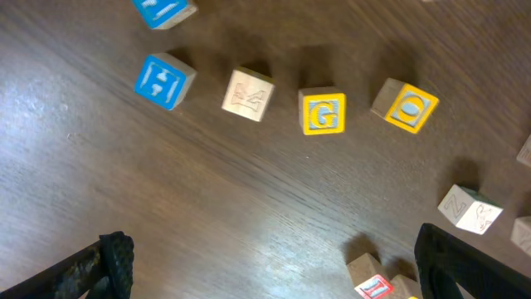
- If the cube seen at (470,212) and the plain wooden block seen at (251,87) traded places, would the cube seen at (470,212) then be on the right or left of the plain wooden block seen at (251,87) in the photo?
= left
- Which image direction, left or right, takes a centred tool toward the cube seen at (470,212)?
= right
